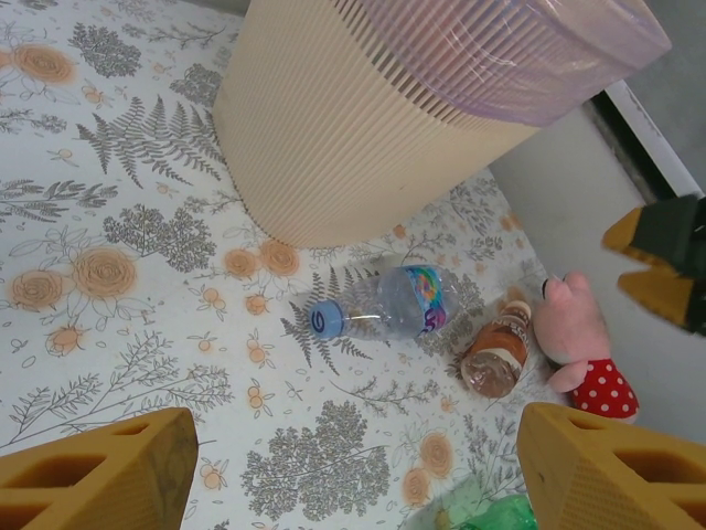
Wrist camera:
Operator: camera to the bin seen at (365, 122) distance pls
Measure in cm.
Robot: 29.1 cm
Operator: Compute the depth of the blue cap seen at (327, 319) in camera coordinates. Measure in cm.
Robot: 36.1 cm
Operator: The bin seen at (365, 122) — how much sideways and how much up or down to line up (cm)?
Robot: Right by 0.7 cm, up by 3.4 cm
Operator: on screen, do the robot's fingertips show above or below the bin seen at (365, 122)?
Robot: Below
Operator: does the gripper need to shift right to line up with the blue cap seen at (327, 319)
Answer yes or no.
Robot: No
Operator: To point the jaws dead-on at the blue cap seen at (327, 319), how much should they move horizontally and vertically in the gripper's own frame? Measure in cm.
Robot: Left by 2.2 cm, down by 12.4 cm
